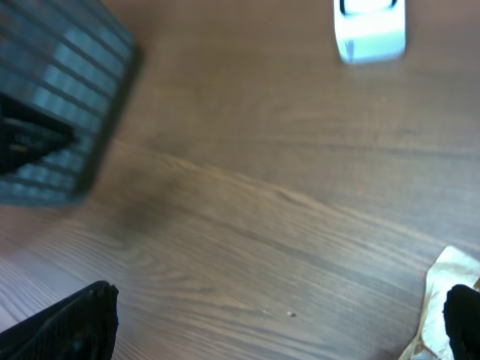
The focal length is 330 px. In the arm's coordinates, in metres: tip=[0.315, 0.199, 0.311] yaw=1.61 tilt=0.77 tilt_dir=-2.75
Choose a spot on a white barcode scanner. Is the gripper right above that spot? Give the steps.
White barcode scanner: at (368, 19)
Spot straight below the gripper: (377, 282)
Gap right in the picture ~ 0.016 m, after correcting for the viewing angle (in raw pixels, the point is left of the landing spot)
Gap up in the picture ~ 0.313 m
Picture right, in the arm's axes = (cos(yaw), sin(yaw)) = (cos(1.61), sin(1.61)) = (-0.039, 0.999)
Picture up, in the arm's axes = (-sin(yaw), cos(yaw)) = (-0.999, -0.039)
Move = gap right * picture right + gap up * picture up = 0.016 * (-0.039, 0.999) + 0.313 * (-0.999, -0.039) = (-0.313, 0.004) m
Target = tip + move = (0.315, 0.199) + (-0.313, 0.004) = (0.002, 0.203) m
Distance to move = sqrt((-0.313)**2 + 0.004**2) = 0.313 m
Lined up (within 0.02 m)? 0.313 >= 0.02, so no
